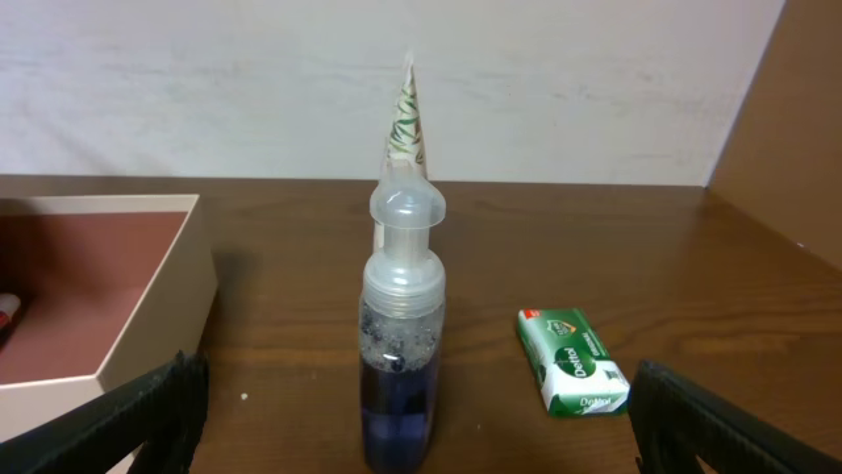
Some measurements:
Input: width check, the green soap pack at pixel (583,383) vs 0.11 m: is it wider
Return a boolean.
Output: False
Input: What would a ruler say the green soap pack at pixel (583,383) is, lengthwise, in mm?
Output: 84 mm
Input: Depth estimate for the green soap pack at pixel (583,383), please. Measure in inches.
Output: 11.1 in
